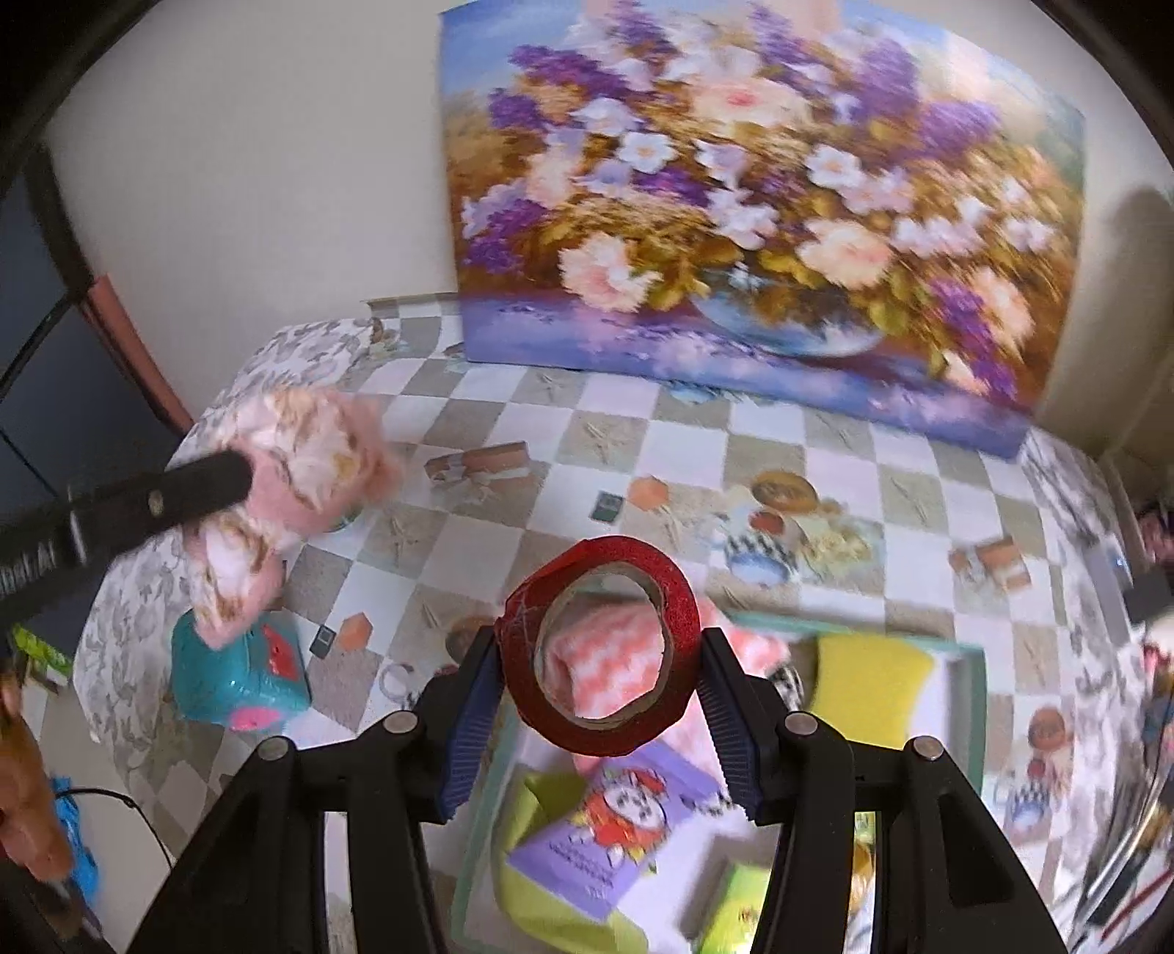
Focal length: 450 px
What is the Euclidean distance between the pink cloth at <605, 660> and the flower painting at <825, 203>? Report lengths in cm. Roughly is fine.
36 centimetres

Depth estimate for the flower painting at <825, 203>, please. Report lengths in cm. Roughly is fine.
25 centimetres

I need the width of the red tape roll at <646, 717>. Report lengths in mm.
55 millimetres

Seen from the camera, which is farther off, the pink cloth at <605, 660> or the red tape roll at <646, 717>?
the pink cloth

